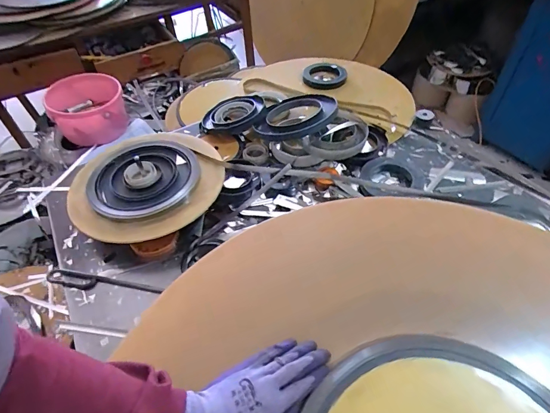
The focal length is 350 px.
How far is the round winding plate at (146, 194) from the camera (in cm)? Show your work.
Edge pixels: (66, 208), (225, 168)
Actual span ≈ 31.1 cm
Span in the image = √((225 - 66)² + (208 - 168)²) = 164 px
Depth = focal length × actual span / span in the image = 350 × 31.1 / 164 = 66.4 cm
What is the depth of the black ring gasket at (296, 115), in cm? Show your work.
Edge pixels: (255, 131), (337, 104)
Actual span ≈ 19.7 cm
Span in the image = √((337 - 255)² + (131 - 104)²) = 86 px
Depth = focal length × actual span / span in the image = 350 × 19.7 / 86 = 80.2 cm
